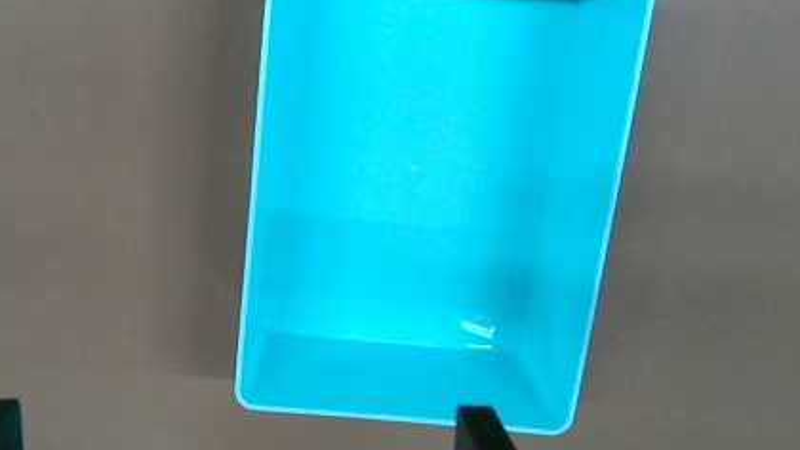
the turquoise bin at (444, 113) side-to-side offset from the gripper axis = right by 12.6 centimeters
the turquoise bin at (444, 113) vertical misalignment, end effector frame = up by 4.2 centimeters
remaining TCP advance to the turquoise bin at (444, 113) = 38.8 centimeters
